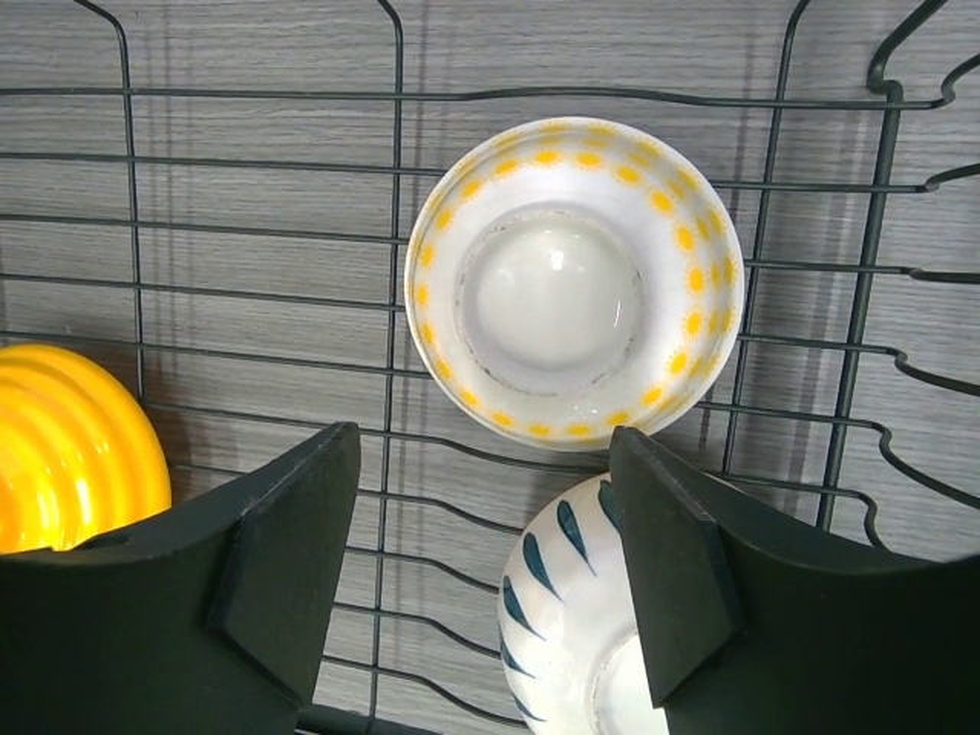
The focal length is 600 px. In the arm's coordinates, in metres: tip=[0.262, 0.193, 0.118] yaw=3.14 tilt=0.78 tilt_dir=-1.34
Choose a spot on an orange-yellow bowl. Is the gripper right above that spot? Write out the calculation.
Orange-yellow bowl: at (83, 466)
Going straight down, the gripper lands at: (509, 411)
Gap right in the image ≈ -0.170 m
Gap up in the image ≈ -0.032 m
Image right, in the arm's axes = (cos(yaw), sin(yaw)) = (cos(3.14), sin(3.14)) = (-1.000, 0.002)
Image up, in the arm's axes = (-sin(yaw), cos(yaw)) = (-0.002, -1.000)
Move = gap right × image right + gap up × image up = -0.170 × (-1.000, 0.002) + (-0.032) × (-0.002, -1.000) = (0.170, 0.032) m
Goal = tip + move = (0.262, 0.193) + (0.170, 0.032) = (0.432, 0.225) m
Distance to move = √(0.170² + 0.032²) = 0.173 m
Lined up (within 0.02 m)? 0.173 ≥ 0.02, so no
